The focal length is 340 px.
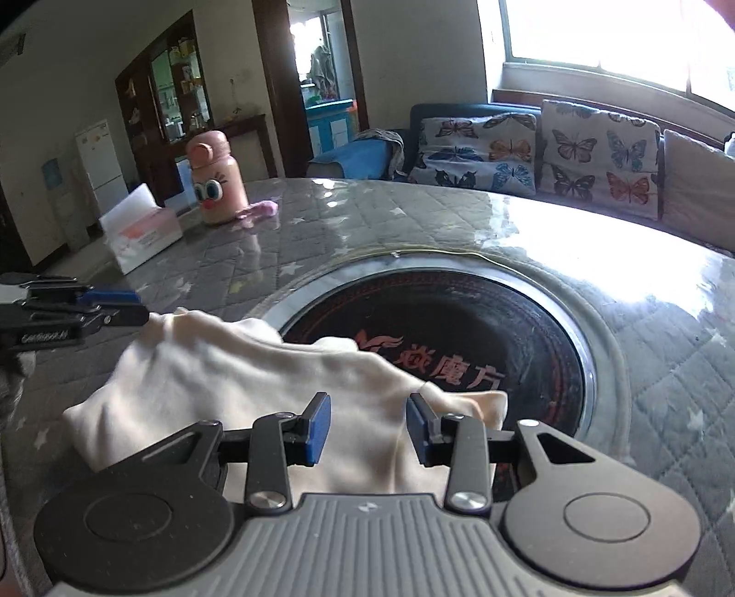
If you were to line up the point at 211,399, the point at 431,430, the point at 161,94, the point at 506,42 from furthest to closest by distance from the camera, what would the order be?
the point at 161,94 → the point at 506,42 → the point at 211,399 → the point at 431,430

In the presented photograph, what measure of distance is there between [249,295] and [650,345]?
36.8 cm

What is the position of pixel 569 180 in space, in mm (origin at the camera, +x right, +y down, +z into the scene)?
(933, -634, 1282)

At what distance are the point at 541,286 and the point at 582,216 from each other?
209mm

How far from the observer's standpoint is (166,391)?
20.6 cm

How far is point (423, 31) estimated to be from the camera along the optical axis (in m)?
1.42

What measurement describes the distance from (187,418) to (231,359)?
0.05 metres

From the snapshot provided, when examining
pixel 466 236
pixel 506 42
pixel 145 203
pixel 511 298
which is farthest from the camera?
pixel 506 42

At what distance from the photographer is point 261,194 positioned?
0.61m

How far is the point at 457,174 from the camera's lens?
1.43 metres

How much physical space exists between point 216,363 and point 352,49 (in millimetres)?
2276

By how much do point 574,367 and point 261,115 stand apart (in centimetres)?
287.5

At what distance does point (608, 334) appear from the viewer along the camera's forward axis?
0.22 metres

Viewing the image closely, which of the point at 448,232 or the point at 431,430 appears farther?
the point at 448,232

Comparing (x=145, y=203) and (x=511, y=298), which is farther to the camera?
(x=145, y=203)

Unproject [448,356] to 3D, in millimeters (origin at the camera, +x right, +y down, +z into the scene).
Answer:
(57, 27, 236)

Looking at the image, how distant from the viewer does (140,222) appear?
1.451ft

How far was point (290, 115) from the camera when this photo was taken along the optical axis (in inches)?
93.08

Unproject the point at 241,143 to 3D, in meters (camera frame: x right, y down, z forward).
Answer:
(-1.106, -1.546, 2.589)

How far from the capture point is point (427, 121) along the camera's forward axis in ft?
5.22

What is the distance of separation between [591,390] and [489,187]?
138.5cm

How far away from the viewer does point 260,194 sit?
614 millimetres

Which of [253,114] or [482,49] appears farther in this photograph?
[253,114]
